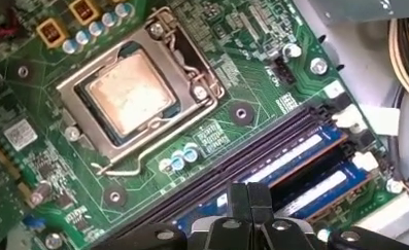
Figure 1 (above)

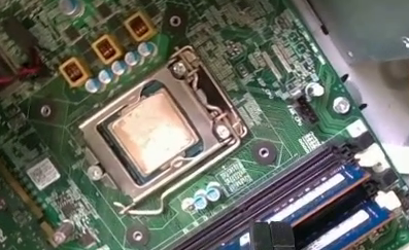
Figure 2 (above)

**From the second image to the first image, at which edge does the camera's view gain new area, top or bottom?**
bottom

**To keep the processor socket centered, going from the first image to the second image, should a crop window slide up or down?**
down

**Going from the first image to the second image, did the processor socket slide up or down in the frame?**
down

